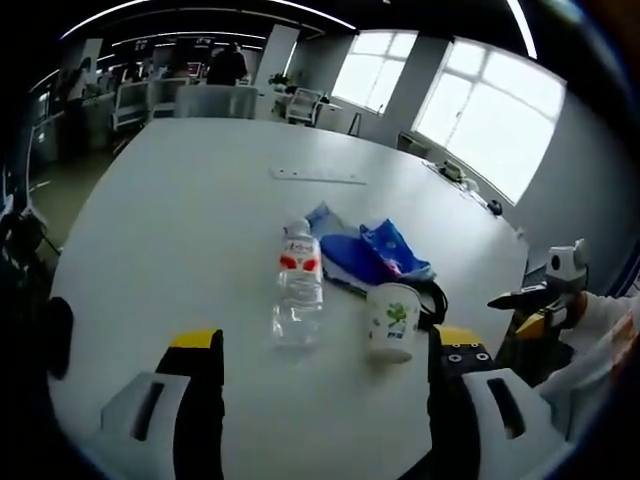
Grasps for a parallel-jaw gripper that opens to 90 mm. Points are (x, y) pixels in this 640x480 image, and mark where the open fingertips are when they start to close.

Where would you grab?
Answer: [[357, 314], [419, 331]]

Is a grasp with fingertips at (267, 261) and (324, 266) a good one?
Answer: Yes

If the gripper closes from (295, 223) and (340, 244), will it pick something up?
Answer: No

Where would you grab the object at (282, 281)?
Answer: [[270, 258], [323, 268]]

